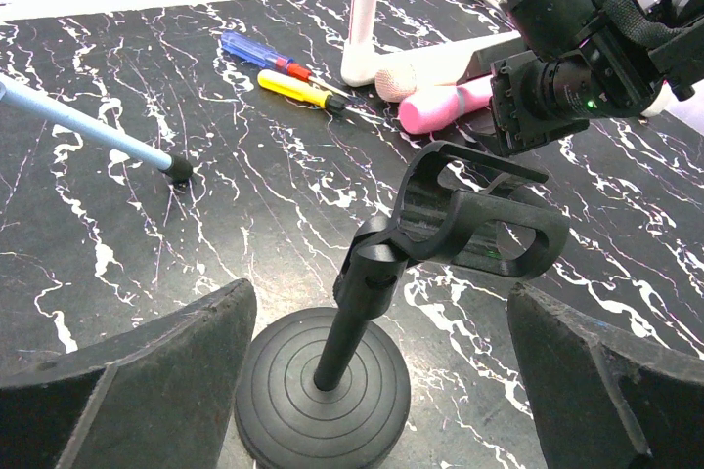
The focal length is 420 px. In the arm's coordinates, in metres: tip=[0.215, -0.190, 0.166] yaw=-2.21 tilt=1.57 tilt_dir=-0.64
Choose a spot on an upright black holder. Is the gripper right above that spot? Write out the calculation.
Upright black holder: at (323, 401)
Going straight down, the gripper lands at: (380, 290)
Error right in the picture ≈ -0.008 m
Error up in the picture ≈ 0.012 m, ignoring height (the point only appears below the landing spot because of the viewpoint)
Picture right, in the arm's axes = (cos(yaw), sin(yaw)) = (cos(-2.21), sin(-2.21)) = (-0.597, -0.803)
Picture up, in the arm's axes = (-sin(yaw), cos(yaw)) = (0.803, -0.597)
Move = error right × picture right + error up × picture up = -0.008 × (-0.597, -0.803) + 0.012 × (0.803, -0.597) = (0.014, -0.001) m
Target = tip + move = (0.215, -0.190) + (0.014, -0.001) = (0.229, -0.191) m
Distance to move = √(0.014² + (-0.001)²) = 0.014 m
Lined up (within 0.02 m)? 0.014 < 0.02, so yes
